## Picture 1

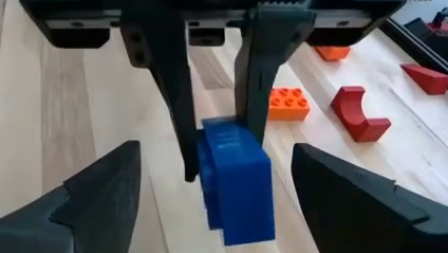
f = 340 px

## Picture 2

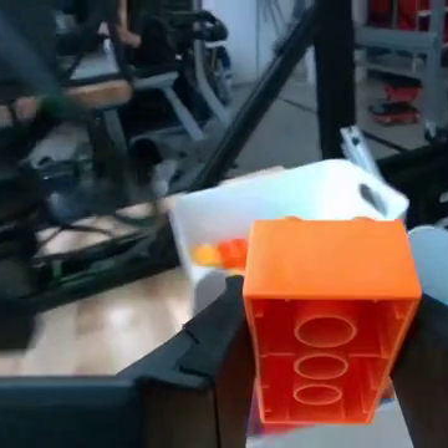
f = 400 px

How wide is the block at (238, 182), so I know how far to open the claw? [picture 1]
around 2.5 cm
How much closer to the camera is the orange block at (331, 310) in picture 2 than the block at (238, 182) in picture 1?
4.2 cm
